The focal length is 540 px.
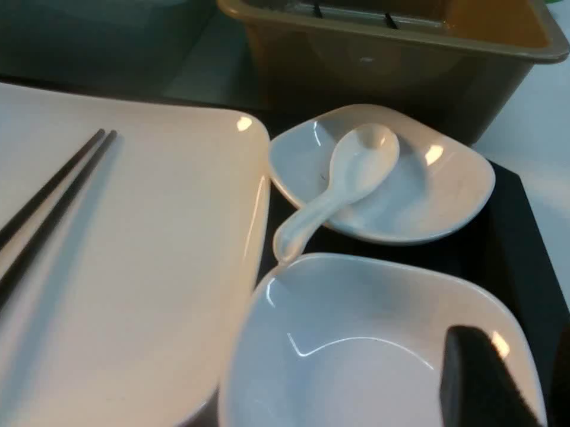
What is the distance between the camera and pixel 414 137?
0.36 meters

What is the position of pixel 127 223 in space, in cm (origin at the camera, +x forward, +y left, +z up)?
(31.8, 9.0, -0.6)

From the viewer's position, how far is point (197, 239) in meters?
0.31

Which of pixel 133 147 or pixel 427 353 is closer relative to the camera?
pixel 427 353

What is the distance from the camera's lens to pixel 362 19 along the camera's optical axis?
57.2 cm

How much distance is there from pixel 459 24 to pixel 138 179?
378 millimetres

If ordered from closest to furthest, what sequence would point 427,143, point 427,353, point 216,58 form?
point 427,353, point 427,143, point 216,58

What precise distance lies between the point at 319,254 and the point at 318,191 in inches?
2.94

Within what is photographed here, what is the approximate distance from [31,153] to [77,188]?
4.7cm

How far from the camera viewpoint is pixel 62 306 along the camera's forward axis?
272 mm

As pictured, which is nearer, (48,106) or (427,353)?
(427,353)

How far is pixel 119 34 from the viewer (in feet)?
1.28

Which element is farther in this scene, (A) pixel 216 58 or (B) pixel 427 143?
(A) pixel 216 58

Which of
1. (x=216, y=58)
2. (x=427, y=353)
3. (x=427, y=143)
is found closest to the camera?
(x=427, y=353)

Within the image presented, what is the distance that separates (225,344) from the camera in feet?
0.85

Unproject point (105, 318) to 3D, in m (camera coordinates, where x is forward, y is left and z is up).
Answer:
(0.268, 0.087, -0.051)

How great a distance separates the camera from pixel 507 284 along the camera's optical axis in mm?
272

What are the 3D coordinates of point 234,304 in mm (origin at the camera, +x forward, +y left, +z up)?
(276, 25, -46)

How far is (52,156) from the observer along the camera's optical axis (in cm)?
35.8

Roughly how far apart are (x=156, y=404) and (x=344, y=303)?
0.10m

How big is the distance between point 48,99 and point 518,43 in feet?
1.11

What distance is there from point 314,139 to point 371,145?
0.04 m

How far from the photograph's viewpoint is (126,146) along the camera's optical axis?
37.0 cm
